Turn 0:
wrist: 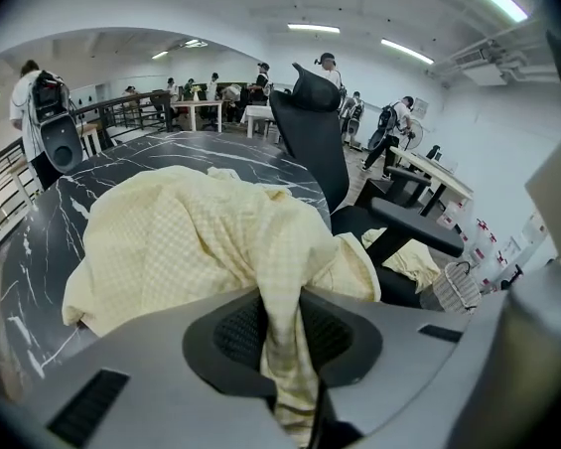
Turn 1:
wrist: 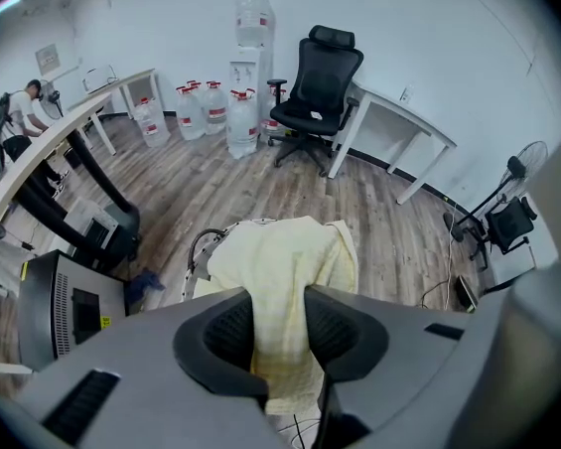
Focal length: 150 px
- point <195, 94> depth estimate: 117.3cm
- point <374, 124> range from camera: 128.7cm
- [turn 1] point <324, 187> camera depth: 129.7cm
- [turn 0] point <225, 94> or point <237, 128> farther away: point <237, 128>
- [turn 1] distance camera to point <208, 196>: 111.8cm
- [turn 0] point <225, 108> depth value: 353.0cm
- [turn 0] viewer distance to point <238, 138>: 50.7cm
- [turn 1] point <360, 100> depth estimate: 78.1cm
